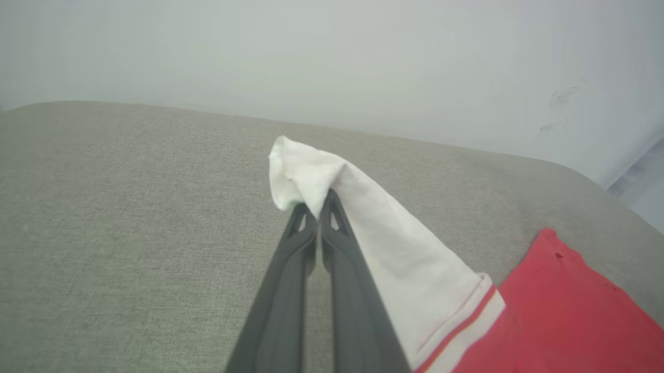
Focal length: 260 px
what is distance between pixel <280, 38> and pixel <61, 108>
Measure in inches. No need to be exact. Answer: 15 inches.
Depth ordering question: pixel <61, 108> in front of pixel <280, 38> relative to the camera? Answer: Yes.
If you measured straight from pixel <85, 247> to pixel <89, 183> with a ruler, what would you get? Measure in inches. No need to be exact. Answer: 3 inches.
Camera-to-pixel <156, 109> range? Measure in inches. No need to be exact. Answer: 16 inches.
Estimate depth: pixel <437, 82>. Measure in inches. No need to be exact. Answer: 24 inches.
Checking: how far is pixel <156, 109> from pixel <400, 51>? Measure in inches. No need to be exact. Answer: 19 inches.
